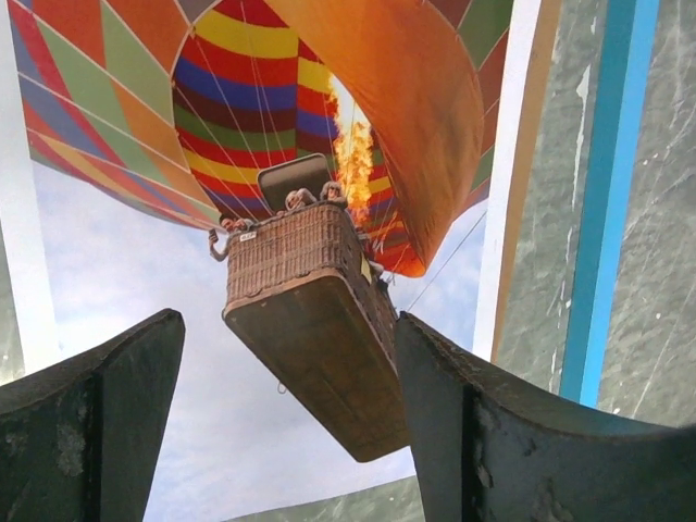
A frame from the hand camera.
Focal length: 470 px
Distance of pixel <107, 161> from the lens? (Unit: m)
about 0.223 m
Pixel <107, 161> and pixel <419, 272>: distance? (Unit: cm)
about 19.9 cm
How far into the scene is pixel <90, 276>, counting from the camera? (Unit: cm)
about 23.4 cm
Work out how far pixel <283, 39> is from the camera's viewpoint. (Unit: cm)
about 24.2 cm
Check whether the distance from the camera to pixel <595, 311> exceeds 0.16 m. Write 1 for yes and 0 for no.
1
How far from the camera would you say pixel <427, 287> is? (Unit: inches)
about 12.7 in
